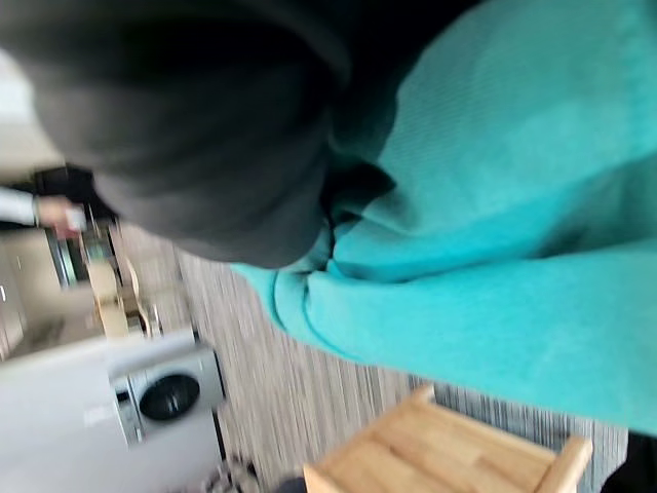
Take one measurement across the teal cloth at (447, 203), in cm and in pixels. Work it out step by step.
True size ≈ 8.6 cm
Opposite edges: (447, 31), (447, 380)
Size in pixels = 380 - 31 = 349 px
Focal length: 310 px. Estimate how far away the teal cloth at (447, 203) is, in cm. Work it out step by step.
Distance = focal length × true size / size in pixels = 310 × 8.6 / 349 = 7.6 cm
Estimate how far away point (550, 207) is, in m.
0.072
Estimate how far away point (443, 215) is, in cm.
8.0
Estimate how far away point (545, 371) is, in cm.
7.6
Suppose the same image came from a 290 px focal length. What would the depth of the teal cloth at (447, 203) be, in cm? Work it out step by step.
Distance = focal length × true size / size in pixels = 290 × 8.6 / 349 = 7.1 cm
